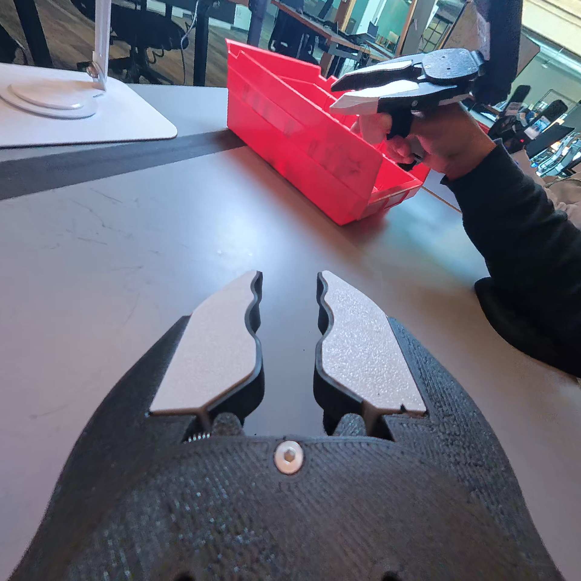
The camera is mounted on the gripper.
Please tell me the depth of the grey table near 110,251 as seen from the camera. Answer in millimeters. Looking through the camera, the grey table near 110,251 is about 196mm away.
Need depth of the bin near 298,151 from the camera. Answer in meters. The distance from the camera to the bin near 298,151 is 0.325m.
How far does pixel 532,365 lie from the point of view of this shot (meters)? The camera is separated from pixel 532,365 by 0.300m.
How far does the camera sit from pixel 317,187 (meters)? The camera sees pixel 317,187 at a depth of 0.332m.
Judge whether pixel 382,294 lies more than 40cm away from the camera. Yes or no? No.
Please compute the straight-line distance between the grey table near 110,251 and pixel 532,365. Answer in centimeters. Measured point to point, the grey table near 110,251 and pixel 532,365 are 47.0cm apart.
